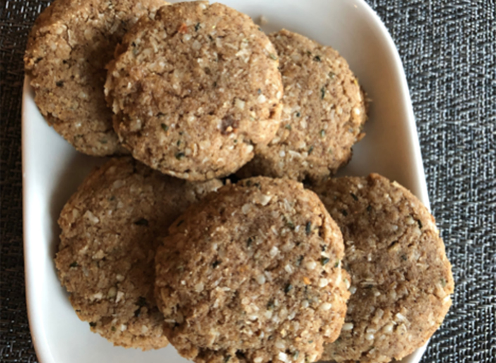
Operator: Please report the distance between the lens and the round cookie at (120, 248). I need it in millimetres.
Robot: 210 millimetres
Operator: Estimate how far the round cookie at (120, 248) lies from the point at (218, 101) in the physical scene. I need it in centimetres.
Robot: 5.6 centimetres
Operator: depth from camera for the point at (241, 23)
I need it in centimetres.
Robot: 20.2 centimetres
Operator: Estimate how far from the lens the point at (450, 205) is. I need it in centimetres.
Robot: 26.1 centimetres
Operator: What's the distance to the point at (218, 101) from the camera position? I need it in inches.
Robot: 7.6 inches
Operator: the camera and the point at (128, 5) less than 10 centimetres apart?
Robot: No
